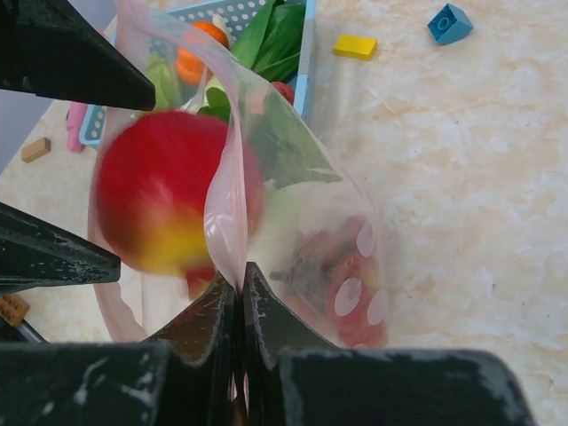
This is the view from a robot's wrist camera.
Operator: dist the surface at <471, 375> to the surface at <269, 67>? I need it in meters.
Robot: 0.460
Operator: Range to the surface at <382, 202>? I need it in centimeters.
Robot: 42.3
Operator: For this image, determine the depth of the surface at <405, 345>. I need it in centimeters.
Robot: 36.5
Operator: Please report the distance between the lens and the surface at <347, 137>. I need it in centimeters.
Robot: 46.5
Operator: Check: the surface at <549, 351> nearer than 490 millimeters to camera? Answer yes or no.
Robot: Yes
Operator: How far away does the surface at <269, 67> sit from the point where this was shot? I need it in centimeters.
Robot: 45.3
